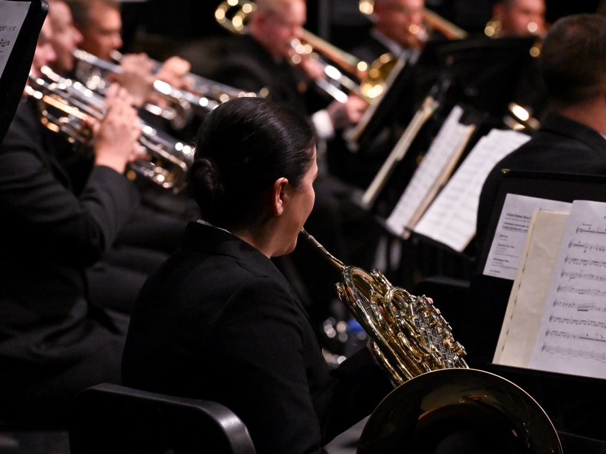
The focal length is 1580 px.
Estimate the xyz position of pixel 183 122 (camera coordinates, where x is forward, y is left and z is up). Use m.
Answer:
(7.04, 0.53, 0.47)

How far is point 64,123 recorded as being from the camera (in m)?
5.14

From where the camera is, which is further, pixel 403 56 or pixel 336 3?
pixel 336 3

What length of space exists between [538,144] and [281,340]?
6.93 ft

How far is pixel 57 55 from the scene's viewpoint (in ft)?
18.8

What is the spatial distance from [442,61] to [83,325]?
12.7ft

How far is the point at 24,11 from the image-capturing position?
314cm

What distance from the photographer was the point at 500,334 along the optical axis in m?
3.49

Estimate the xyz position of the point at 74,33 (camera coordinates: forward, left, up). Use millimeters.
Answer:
(5840, 846, 715)

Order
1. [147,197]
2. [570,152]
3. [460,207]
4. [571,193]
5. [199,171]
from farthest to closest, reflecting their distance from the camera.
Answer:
[147,197] > [460,207] > [570,152] > [571,193] > [199,171]

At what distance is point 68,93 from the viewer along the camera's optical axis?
17.0ft

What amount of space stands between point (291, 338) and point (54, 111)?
265cm

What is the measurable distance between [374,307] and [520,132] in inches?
92.9

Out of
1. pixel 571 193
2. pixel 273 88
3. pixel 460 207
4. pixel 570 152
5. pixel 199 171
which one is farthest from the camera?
pixel 273 88

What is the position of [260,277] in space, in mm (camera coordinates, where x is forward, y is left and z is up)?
(2750, 74, -88)

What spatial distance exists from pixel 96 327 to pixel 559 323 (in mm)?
1467

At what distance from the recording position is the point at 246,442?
2508 millimetres

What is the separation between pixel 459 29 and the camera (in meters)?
12.4

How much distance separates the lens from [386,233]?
837cm

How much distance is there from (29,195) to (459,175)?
1830 mm

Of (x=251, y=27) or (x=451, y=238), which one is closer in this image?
(x=451, y=238)

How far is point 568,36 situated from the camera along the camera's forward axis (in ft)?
15.0

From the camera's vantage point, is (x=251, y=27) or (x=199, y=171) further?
(x=251, y=27)
